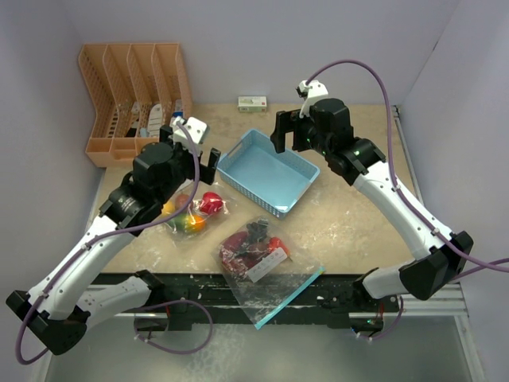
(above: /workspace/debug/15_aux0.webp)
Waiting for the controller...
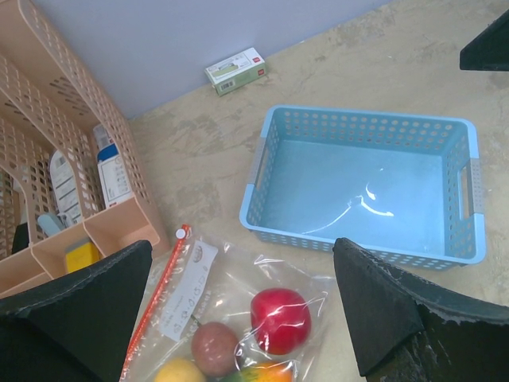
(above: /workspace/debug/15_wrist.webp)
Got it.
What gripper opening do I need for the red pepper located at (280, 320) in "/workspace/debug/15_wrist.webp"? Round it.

0.07 m.

